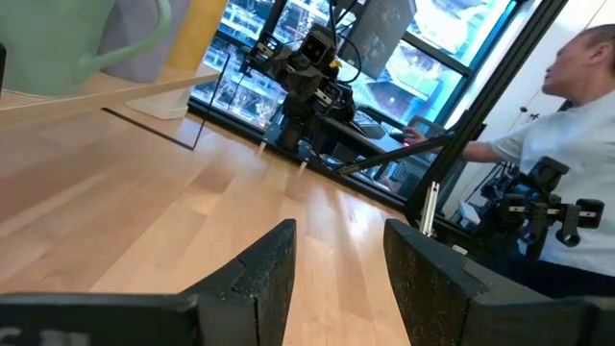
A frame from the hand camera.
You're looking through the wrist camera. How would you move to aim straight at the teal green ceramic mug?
left by 0.142 m / up by 0.073 m
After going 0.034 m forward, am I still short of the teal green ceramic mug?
yes
